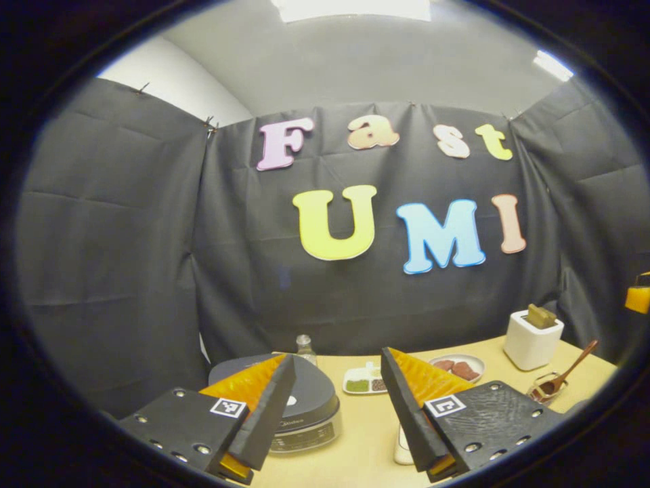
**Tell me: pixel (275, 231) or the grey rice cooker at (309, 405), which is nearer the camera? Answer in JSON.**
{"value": "grey rice cooker at (309, 405)"}

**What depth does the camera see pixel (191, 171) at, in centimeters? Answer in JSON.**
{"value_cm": 102.1}

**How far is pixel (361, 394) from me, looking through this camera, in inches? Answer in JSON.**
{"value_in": 19.9}

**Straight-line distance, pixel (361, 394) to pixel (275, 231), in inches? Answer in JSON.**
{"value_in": 31.4}

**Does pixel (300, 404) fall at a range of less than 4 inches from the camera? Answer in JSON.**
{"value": false}

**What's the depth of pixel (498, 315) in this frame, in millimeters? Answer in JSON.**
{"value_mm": 677}

